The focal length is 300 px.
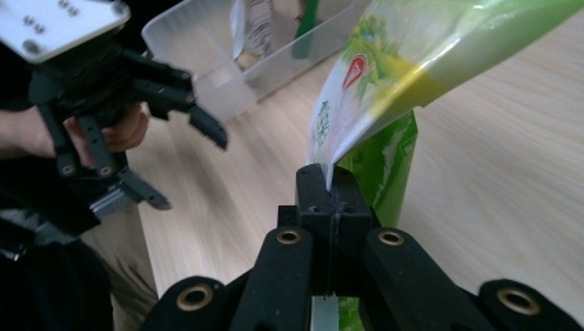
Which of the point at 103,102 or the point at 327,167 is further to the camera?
the point at 103,102

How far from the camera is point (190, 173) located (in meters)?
0.33

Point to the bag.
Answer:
[413,62]

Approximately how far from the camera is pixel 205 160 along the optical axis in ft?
1.10

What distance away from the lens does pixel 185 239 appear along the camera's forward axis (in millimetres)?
281

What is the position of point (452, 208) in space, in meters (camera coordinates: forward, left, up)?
(0.225, -0.121, -0.033)

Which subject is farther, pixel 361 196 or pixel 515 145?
pixel 515 145

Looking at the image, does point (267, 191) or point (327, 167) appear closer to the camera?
point (327, 167)

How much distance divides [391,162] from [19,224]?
5.183 feet

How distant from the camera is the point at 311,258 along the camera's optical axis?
0.06 meters

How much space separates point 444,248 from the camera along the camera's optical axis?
0.690ft

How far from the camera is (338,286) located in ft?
0.26

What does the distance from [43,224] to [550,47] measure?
1676 millimetres

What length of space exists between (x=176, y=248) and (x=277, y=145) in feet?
0.46

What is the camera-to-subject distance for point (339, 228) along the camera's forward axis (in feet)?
0.24

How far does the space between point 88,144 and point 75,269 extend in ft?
0.80

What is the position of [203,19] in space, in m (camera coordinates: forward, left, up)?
(0.398, 0.118, 0.194)

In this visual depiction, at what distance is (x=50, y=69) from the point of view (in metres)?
0.19
